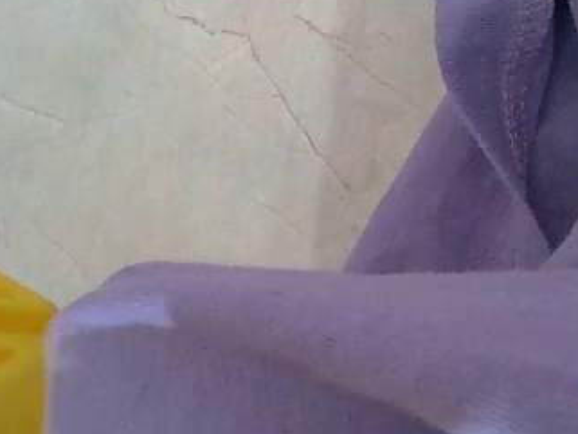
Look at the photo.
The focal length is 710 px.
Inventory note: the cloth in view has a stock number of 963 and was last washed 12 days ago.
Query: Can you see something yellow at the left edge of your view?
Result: Yes, at the lower left
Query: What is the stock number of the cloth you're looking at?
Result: The cloth's stock number is 963.
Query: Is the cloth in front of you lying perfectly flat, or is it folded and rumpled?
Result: Folded and rumpled
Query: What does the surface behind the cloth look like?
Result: Pale cream with thin brownish vein-like lines
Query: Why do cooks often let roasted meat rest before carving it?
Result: Resting helps the meat hold on to its juices, so less runs out when it is cut.
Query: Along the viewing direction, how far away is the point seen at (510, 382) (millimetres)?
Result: 66
